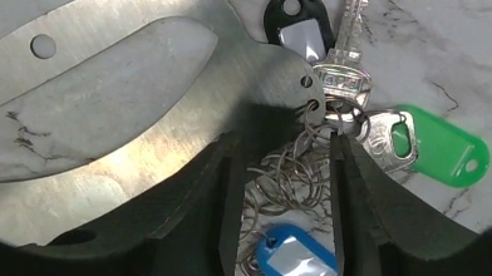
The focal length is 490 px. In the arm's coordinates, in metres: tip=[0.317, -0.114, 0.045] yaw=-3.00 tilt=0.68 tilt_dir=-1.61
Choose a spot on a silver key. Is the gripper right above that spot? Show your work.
Silver key: at (345, 80)
Going straight down, the gripper lands at: (279, 118)
Gap right in the image ≈ 0.024 m
Gap up in the image ≈ 0.014 m
Image right, in the arm's axes = (cos(yaw), sin(yaw)) = (cos(-3.00), sin(-3.00)) = (-0.990, -0.141)
Image up, in the arm's axes = (-sin(yaw), cos(yaw)) = (0.141, -0.990)
Move = gap right * image right + gap up * image up = 0.024 * (-0.990, -0.141) + 0.014 * (0.141, -0.990) = (-0.022, -0.017) m
Goal = tip + move = (0.317, -0.114) + (-0.022, -0.017) = (0.295, -0.131) m
Length of the move = sqrt((-0.022)^2 + (-0.017)^2) = 0.028 m
Lined up (within 0.02 m)? 0.028 >= 0.02, so no
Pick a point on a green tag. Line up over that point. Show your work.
Green tag: at (451, 156)
Going straight down, the gripper lands at: (279, 118)
Gap right in the image ≈ 0.066 m
Gap up in the image ≈ -0.018 m
Image right, in the arm's axes = (cos(yaw), sin(yaw)) = (cos(-3.00), sin(-3.00)) = (-0.990, -0.141)
Image up, in the arm's axes = (-sin(yaw), cos(yaw)) = (0.141, -0.990)
Move = gap right * image right + gap up * image up = 0.066 * (-0.990, -0.141) + (-0.018) * (0.141, -0.990) = (-0.068, 0.009) m
Goal = tip + move = (0.317, -0.114) + (-0.068, 0.009) = (0.249, -0.105) m
Length of the move = sqrt((-0.068)^2 + 0.009^2) = 0.069 m
Lined up before moving (within 0.02 m)? 0.069 >= 0.02, so no
